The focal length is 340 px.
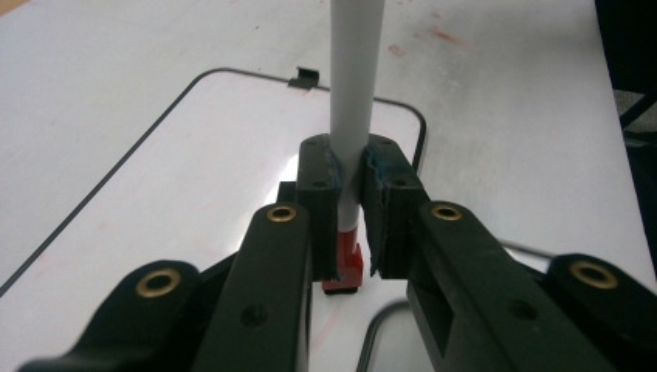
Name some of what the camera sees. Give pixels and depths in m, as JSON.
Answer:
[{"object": "marker", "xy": [355, 117], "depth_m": 0.085}]

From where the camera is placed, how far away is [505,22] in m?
0.284

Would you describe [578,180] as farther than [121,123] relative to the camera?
No

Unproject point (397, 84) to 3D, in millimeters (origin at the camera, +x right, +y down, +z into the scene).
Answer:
(49, -70, 234)

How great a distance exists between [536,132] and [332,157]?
171mm

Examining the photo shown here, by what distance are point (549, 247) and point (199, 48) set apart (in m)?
0.271

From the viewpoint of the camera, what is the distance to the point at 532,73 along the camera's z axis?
0.791 feet

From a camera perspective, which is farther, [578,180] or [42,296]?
[578,180]

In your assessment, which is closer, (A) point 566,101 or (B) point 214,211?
(B) point 214,211

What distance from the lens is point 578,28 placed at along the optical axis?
0.278 metres

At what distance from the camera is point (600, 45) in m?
0.263

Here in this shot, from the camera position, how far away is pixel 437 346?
0.066m

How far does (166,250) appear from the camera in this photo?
0.515ft

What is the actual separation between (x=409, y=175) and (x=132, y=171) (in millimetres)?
166

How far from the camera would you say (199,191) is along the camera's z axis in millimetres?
177

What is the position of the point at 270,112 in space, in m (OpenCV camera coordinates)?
(-0.036, -0.046, 0.213)

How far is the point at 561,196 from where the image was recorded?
176mm

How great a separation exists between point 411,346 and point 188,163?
14.7 centimetres
